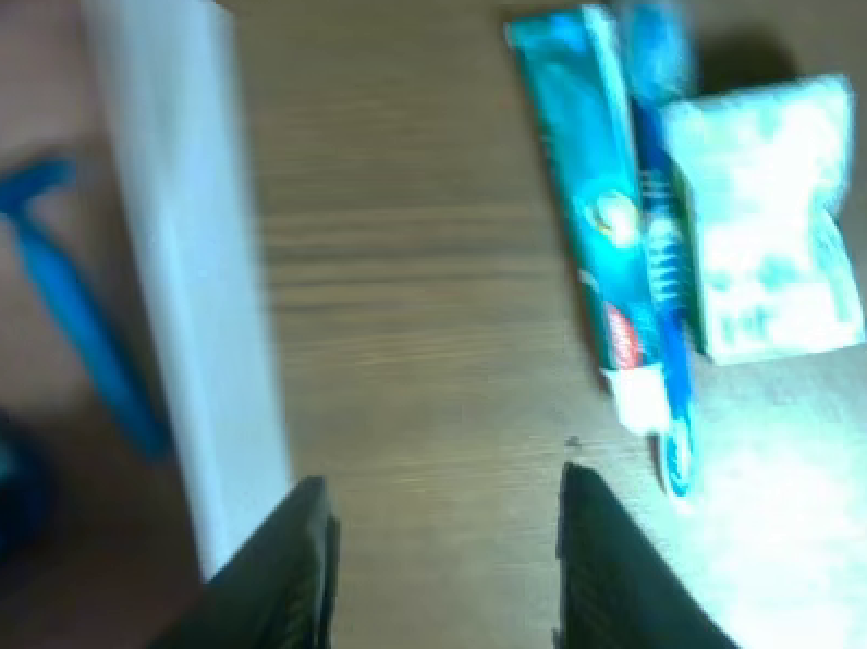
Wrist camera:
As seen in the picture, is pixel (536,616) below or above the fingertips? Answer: below
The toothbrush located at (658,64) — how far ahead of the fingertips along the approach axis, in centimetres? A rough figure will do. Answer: around 16cm
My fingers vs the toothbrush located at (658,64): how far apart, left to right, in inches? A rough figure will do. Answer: right: 3in
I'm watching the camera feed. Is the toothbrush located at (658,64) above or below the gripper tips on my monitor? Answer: above
